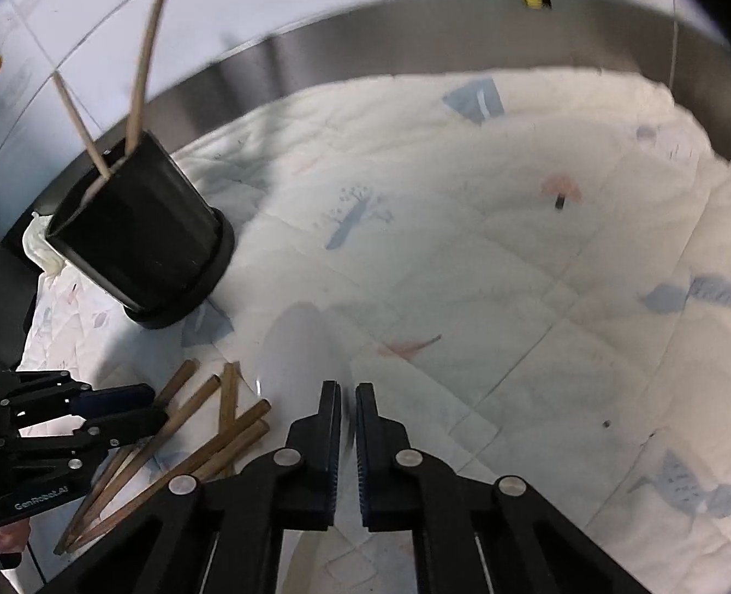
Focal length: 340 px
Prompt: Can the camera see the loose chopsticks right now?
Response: Yes.

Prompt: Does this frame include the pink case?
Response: No.

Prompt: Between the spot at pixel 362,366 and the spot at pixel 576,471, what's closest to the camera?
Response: The spot at pixel 576,471.

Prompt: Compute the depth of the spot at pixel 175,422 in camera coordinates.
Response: Around 16.6 centimeters.

